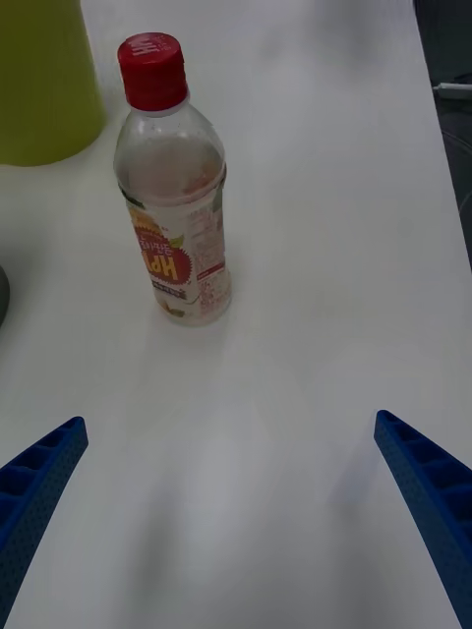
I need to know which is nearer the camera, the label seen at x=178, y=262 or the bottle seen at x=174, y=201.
Of the label seen at x=178, y=262 and the bottle seen at x=174, y=201, the lower depth value goes to the bottle.
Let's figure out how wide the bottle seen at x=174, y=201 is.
The physical width of the bottle seen at x=174, y=201 comes out to 2.5 inches.
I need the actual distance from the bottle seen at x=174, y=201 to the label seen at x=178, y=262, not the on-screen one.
As the crow flies, the bottle seen at x=174, y=201 to the label seen at x=178, y=262 is 2.1 inches.
